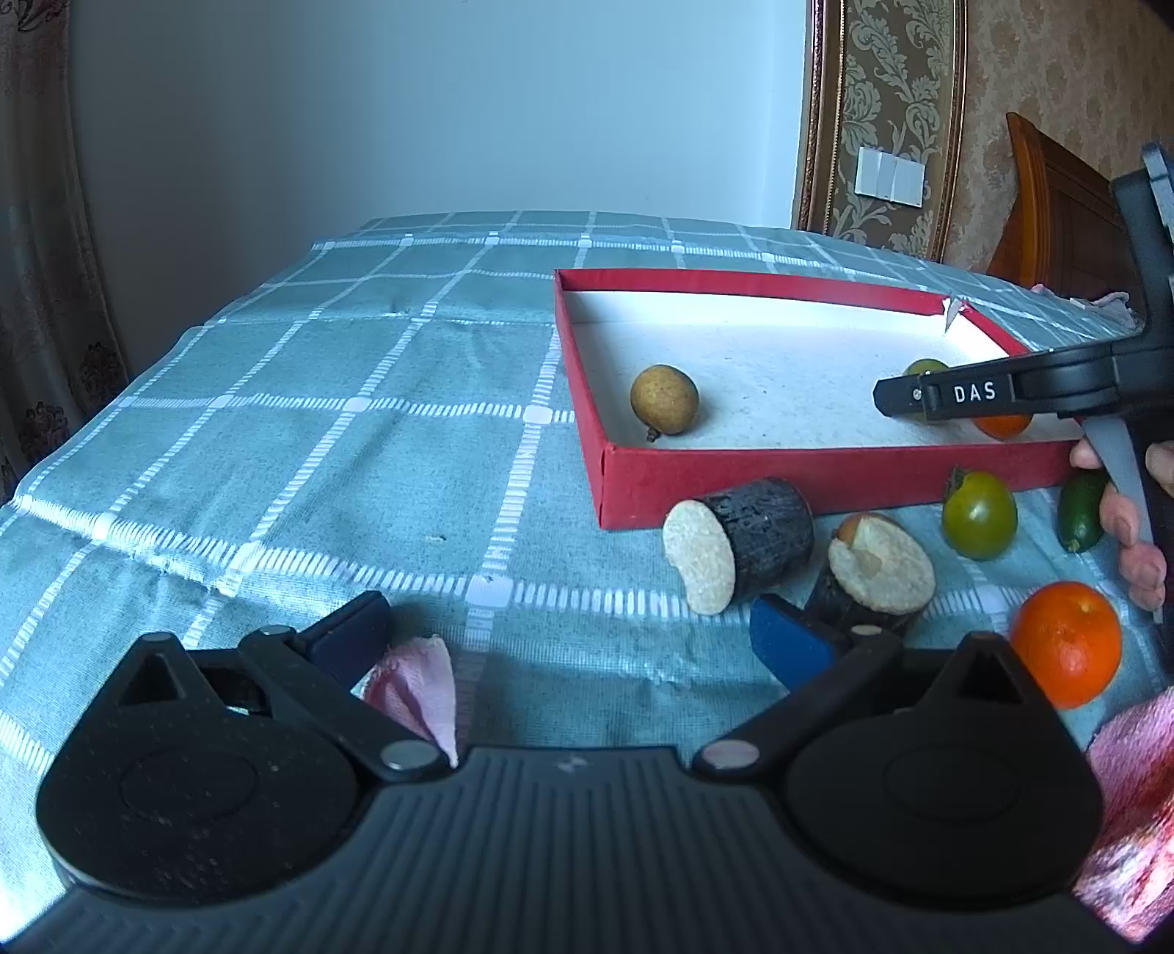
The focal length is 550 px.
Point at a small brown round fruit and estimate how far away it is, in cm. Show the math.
Location: (662, 392)
Opposite edges: (649, 368), (681, 431)
Span in the image = √((681 − 649)² + (431 − 368)²) = 71 px
Actual span ≈ 2.8 cm
Depth = focal length × actual span / span in the image = 550 × 2.8 / 71 = 21.7 cm
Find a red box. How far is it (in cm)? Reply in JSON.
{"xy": [784, 359], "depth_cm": 28.5}
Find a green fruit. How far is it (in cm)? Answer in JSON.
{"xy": [980, 514], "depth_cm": 15.5}
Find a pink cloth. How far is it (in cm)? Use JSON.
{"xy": [409, 687], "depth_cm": 11.9}
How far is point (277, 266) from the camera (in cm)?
73.6
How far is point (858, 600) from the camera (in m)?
0.118
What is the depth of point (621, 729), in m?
0.123
